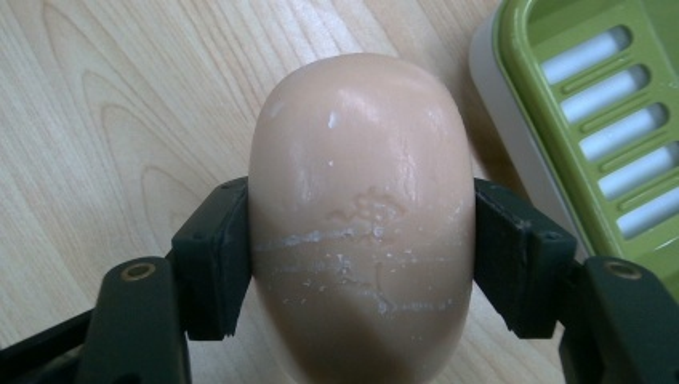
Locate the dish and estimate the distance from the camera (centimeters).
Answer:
(591, 120), 13.8 centimeters

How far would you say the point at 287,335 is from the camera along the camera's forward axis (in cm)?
8.3

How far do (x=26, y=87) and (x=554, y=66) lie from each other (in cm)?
21.1

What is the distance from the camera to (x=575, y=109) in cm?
13.9

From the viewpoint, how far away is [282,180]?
7.9 centimetres

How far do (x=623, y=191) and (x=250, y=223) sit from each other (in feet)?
0.487

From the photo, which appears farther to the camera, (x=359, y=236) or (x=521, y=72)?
(x=521, y=72)

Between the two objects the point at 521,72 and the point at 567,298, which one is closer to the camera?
the point at 567,298

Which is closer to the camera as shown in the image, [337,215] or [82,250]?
[337,215]

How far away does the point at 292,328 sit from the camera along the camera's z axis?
0.268 ft

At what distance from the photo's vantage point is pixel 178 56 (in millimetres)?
140

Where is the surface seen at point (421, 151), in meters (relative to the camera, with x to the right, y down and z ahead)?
(0.018, -0.009, 0.077)

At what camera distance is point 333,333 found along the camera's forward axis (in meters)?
0.078

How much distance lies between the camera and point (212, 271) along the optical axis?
67 millimetres

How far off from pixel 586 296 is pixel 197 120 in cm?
13.6

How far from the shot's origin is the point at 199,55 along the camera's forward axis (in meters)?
0.140

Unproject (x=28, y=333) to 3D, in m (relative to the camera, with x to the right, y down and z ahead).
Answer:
(-0.122, 0.056, 0.136)

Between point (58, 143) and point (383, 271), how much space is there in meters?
0.141
